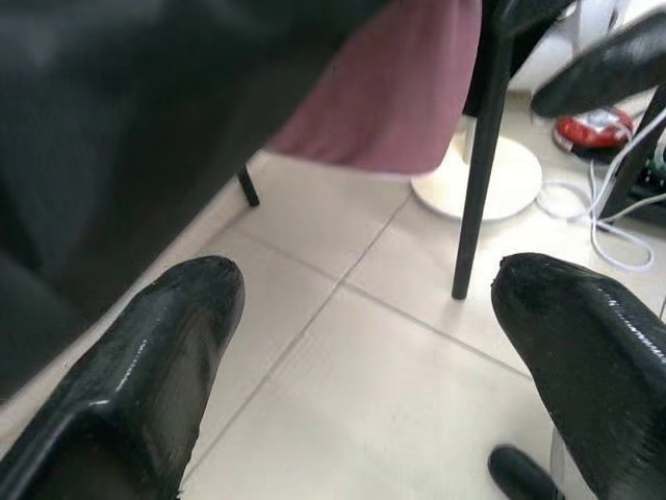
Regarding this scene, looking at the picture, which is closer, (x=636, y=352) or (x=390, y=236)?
(x=636, y=352)

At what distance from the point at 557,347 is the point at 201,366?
64 mm

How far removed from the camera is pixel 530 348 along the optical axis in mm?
87

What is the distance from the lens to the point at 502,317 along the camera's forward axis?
0.098 m

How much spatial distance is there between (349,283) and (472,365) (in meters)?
0.296

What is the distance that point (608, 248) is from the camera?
0.861 meters

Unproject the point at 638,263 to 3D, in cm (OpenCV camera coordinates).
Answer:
(59.5, 2.5, 82.8)

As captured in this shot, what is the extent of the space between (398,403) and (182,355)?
73.9 centimetres

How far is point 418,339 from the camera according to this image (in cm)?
81.6

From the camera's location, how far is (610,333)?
2.54 inches

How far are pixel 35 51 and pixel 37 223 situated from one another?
1.89 inches

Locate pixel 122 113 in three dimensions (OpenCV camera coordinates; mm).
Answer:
(-66, -42, 130)

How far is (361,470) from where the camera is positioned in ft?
2.254

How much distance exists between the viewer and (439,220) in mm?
968

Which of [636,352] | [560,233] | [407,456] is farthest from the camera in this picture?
[560,233]

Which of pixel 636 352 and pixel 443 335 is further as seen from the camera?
pixel 443 335

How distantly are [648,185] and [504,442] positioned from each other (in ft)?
1.924

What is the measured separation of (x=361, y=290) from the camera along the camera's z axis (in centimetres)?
89.8

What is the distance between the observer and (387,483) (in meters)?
0.670

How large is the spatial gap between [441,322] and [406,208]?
1.012 ft

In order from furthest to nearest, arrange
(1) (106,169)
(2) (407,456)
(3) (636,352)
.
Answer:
(2) (407,456), (1) (106,169), (3) (636,352)

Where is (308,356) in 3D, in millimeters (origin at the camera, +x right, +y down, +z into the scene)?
(-52, 206, 824)
